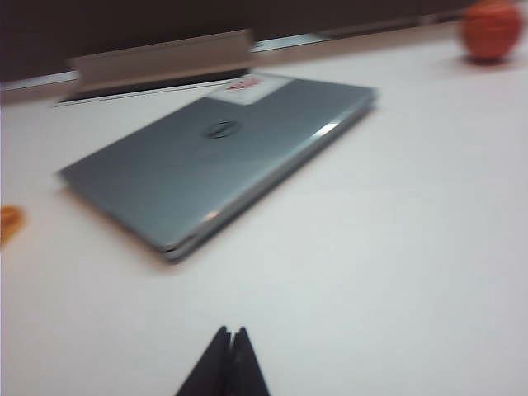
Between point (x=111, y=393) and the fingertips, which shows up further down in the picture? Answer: point (x=111, y=393)
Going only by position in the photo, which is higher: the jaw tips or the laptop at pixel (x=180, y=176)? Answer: the laptop at pixel (x=180, y=176)
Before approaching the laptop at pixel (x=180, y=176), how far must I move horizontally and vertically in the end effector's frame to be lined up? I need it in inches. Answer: 3.3 in left, then 3.7 in down
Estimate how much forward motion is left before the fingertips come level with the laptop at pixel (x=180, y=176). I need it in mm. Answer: 262 mm
